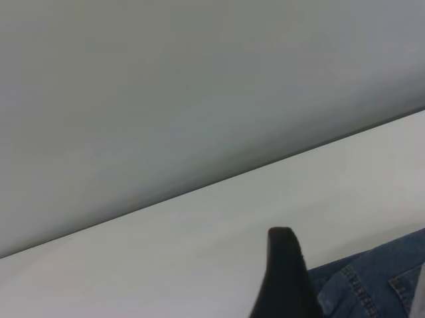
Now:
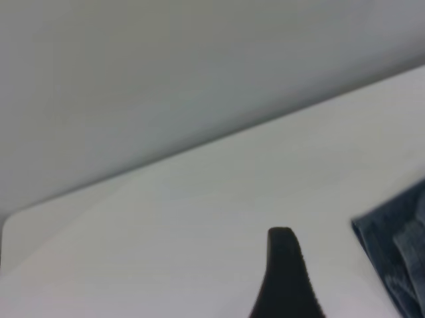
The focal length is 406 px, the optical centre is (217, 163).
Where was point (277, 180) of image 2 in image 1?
[196, 248]
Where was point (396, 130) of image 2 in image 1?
[334, 191]
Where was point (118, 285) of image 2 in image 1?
out of view
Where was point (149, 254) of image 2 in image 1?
out of view
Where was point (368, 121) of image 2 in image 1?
[303, 178]
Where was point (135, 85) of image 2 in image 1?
[14, 131]
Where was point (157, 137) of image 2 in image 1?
[54, 190]
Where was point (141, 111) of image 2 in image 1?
[28, 161]
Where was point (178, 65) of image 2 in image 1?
[70, 108]
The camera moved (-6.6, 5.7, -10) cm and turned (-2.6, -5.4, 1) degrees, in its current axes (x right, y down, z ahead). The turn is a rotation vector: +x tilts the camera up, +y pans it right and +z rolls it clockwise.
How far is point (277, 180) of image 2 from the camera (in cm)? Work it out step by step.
Match in image 1: (196, 248)
Lens distortion: small
Without the rotation = (196, 248) rotated by (2.6, 5.4, -1) degrees = (236, 229)
Disparity in y = 229 - 180 = 49 px
Pixels from centre = 229 - 163 = 66 px
Depth = (focal length * move down - pixels from centre * move ahead) / disparity = (406 * 5.7 - 66 * (-10)) / 49 = (2314.2 - (-660)) / 49 = 2974.2 / 49 = 60.7 cm
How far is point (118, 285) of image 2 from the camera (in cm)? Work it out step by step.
Match in image 1: out of view, so can't triangulate
Estimated depth ≈ 56.9 cm
